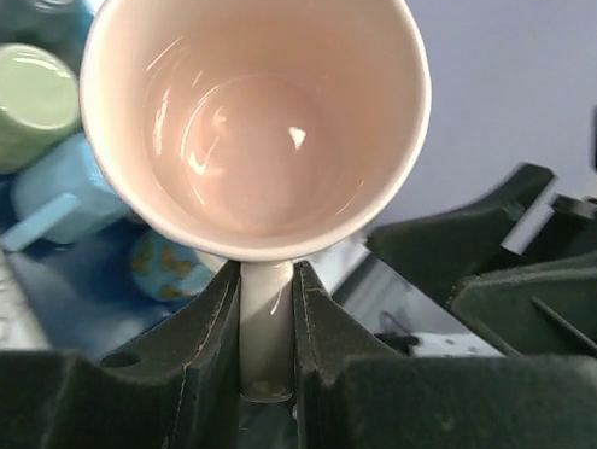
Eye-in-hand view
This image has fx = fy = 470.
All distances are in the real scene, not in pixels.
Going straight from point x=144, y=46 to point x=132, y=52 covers 0.005 metres.
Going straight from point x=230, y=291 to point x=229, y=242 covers 0.017 metres.
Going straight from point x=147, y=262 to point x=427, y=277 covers 0.305 metres.
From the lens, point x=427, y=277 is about 0.255 metres away.
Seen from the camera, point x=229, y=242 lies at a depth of 0.124 metres.
